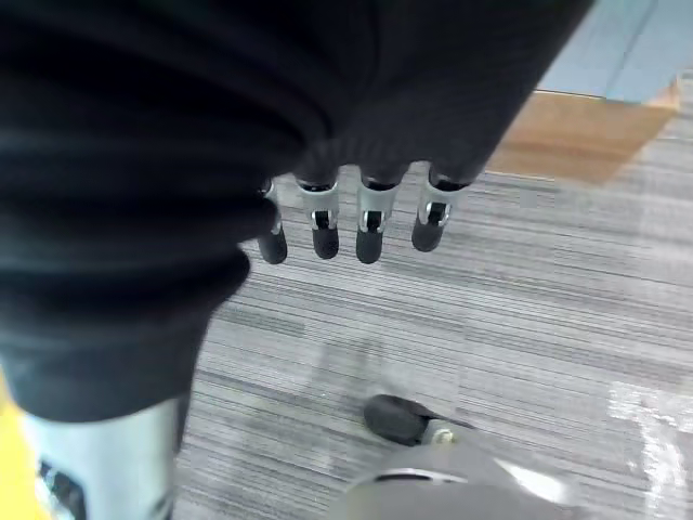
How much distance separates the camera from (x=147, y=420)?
0.085 meters

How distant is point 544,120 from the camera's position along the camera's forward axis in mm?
598

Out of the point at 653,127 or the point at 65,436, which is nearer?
the point at 65,436

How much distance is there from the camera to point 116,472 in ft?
0.284

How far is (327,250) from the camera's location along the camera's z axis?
233mm

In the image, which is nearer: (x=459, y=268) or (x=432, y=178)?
(x=432, y=178)

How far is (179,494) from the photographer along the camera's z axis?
604 millimetres

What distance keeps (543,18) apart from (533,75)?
0.036ft

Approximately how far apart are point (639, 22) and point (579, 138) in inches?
8.15

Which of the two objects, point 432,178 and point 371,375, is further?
point 371,375

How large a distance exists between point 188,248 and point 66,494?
78 mm

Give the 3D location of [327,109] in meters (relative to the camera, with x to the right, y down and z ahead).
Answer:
(-0.001, -0.035, 0.072)

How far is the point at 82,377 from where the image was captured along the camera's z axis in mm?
65

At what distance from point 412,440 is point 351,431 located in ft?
0.366

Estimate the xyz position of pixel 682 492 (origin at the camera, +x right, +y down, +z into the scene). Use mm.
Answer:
(541, 331, 506)

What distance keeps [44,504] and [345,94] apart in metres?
0.146

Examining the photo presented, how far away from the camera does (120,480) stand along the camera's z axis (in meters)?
0.088

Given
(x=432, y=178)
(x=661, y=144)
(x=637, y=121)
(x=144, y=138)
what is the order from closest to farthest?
1. (x=144, y=138)
2. (x=432, y=178)
3. (x=637, y=121)
4. (x=661, y=144)

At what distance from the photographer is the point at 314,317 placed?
654 mm

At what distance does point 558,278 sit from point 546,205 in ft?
0.486

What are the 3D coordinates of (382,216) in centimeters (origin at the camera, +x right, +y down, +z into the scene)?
(2.9, -3.3, 18.8)

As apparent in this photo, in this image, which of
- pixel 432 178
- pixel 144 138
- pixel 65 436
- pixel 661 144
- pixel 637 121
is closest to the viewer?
pixel 144 138

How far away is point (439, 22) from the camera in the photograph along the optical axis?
0.059m
